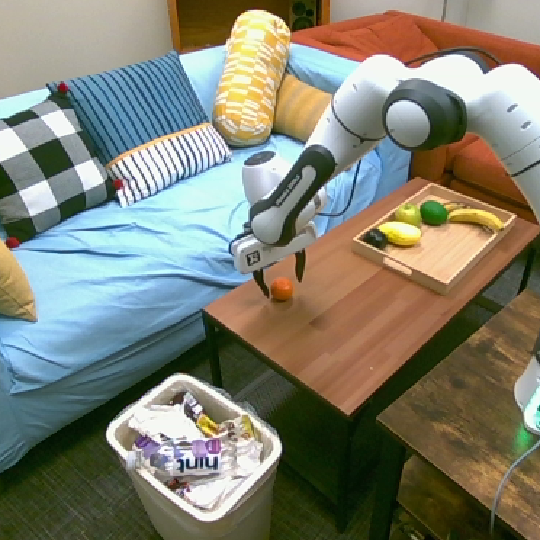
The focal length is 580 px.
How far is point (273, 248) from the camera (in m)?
1.270
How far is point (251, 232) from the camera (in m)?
1.235
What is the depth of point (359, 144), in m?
0.961
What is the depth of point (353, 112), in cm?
92.4
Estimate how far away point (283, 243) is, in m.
1.092
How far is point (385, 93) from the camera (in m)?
0.887
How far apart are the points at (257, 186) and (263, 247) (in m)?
0.160
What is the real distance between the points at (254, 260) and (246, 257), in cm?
2.4
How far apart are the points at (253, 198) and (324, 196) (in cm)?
14.6
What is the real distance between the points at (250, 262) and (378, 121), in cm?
47.4
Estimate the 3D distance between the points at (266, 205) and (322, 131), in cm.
18.2
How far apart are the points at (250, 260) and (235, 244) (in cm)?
5.0
